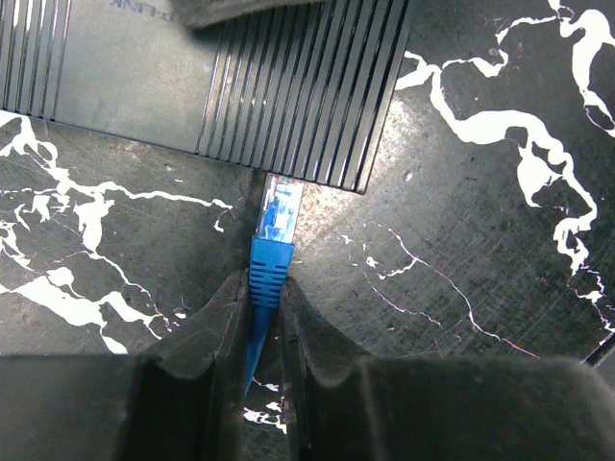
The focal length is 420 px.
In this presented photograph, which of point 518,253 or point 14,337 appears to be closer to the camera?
point 14,337

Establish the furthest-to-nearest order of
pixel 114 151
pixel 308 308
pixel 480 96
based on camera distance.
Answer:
pixel 480 96
pixel 114 151
pixel 308 308

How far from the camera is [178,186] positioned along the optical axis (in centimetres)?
13.9

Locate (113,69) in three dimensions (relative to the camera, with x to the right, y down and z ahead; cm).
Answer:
(-5.2, -4.3, 10.8)

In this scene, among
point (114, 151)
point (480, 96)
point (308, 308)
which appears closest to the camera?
point (308, 308)

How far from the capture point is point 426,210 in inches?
6.24

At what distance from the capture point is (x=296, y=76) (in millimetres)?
116

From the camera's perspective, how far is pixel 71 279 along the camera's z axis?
0.139 meters

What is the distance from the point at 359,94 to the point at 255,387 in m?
0.114

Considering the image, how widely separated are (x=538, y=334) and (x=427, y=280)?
57 millimetres

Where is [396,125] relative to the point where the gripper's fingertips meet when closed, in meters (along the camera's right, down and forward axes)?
(0.047, -0.056, 0.001)

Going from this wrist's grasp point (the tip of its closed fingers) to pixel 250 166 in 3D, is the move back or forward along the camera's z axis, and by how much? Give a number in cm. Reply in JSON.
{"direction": "back", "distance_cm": 2.9}

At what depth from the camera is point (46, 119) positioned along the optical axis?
0.358ft

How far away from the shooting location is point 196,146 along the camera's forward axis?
0.116 meters

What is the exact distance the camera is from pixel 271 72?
0.115 metres

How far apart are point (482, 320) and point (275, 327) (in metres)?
0.084

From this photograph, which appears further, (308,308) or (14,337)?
(14,337)

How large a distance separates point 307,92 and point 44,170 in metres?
0.089

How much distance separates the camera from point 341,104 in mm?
119

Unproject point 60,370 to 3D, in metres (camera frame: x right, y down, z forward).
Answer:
(-0.020, 0.011, 0.032)

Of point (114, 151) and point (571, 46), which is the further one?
point (571, 46)

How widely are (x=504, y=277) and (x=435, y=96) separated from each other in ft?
0.249

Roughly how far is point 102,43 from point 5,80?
0.093 ft

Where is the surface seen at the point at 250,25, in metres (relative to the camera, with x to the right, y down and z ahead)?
(-0.016, -0.055, 0.111)

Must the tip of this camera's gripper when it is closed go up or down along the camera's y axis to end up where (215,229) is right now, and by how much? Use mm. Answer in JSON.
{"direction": "up", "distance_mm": 20}

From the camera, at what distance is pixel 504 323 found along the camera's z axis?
0.175m

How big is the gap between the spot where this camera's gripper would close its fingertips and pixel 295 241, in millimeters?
19
